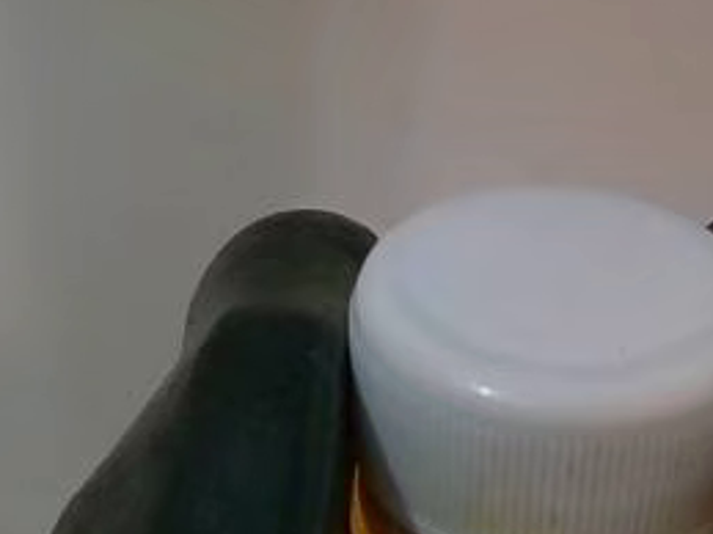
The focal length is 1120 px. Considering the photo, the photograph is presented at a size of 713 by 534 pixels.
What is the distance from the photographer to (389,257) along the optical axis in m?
0.07

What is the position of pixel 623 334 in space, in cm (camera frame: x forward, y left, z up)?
(6.8, -1.6, -0.4)

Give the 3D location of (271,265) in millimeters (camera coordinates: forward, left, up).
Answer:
(78, 6, 0)

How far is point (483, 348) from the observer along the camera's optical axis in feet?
0.22

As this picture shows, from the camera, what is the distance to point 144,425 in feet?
0.22

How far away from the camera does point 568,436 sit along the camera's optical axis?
6.4 centimetres

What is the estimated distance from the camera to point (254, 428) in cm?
6.4

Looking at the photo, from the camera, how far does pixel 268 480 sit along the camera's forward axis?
62 mm

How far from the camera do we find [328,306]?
7.4 cm

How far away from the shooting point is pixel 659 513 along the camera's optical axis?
6.7 centimetres

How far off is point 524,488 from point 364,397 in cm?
1.1

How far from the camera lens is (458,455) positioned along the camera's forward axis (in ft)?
0.22

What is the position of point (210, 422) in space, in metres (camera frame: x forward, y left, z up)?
(0.065, 0.008, -0.009)
